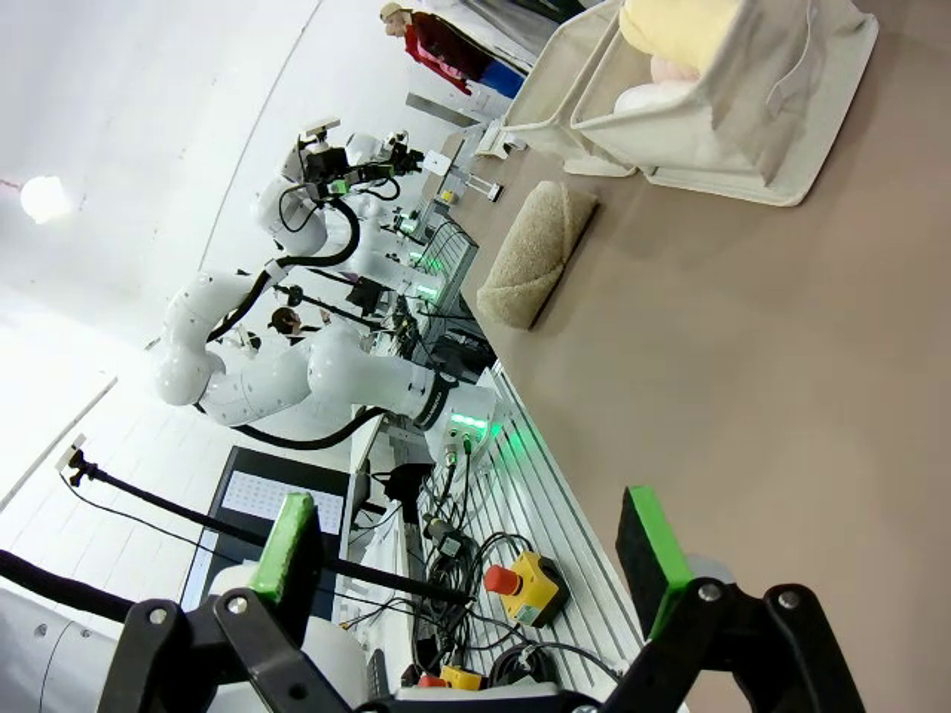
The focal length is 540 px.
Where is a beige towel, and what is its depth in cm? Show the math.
Location: (550, 223)
Edges: (499, 321), (568, 188)
Size in pixels = sqrt((568 - 499)^2 + (321 - 188)^2) = 150 px
Real size ≈ 20.4 cm
Depth = focal length * real size / size in pixels = 540 * 20.4 / 150 = 73.4 cm
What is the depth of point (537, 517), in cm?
82.3
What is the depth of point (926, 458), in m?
0.21
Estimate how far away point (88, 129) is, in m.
3.67
